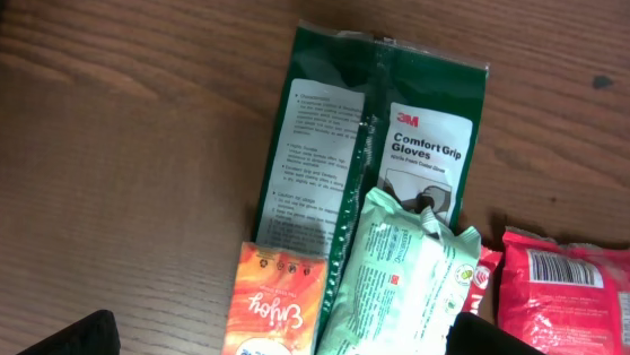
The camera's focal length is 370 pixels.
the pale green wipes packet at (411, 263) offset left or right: 8 cm right
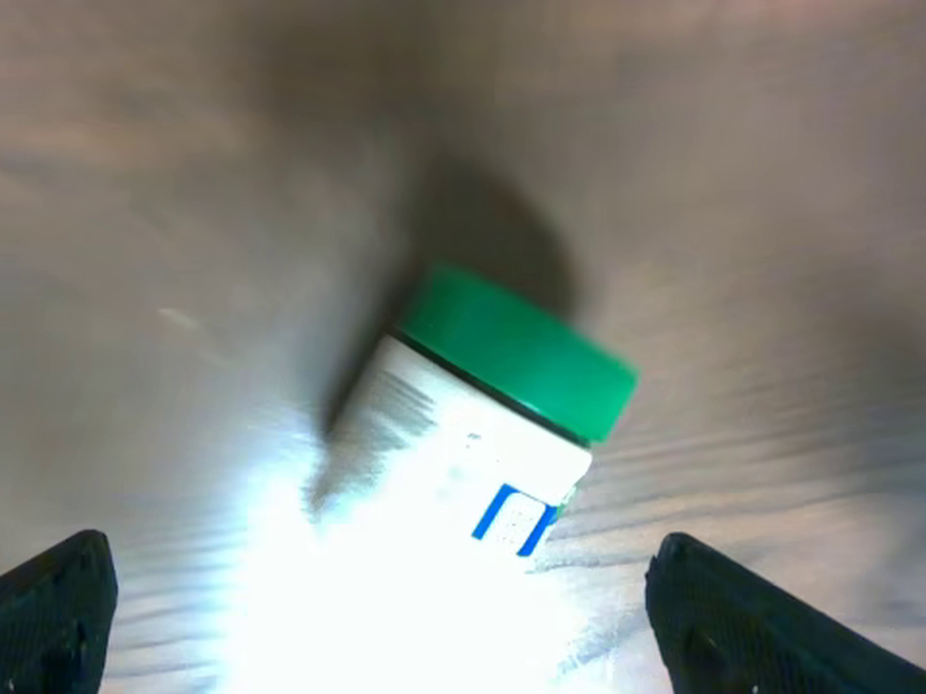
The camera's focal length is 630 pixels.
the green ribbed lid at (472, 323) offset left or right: 3 cm right
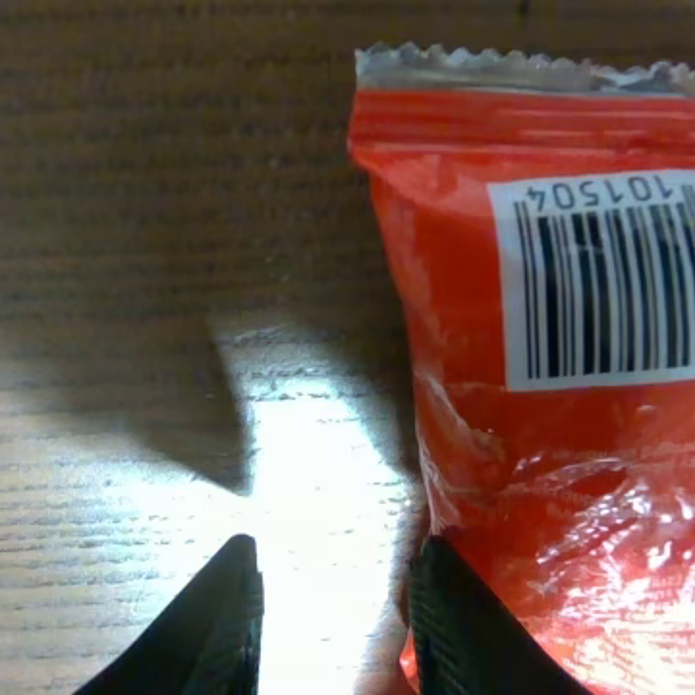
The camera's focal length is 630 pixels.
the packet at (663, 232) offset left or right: 4 cm right
